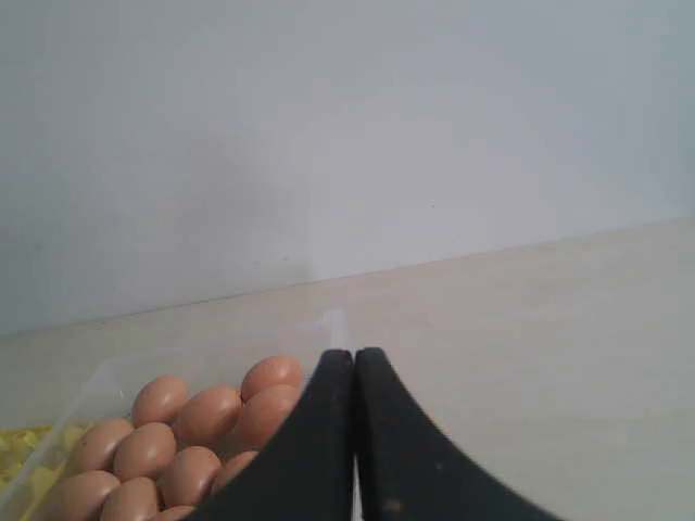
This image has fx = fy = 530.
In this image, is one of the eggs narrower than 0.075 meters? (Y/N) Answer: Y
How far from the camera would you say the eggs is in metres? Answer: 0.441
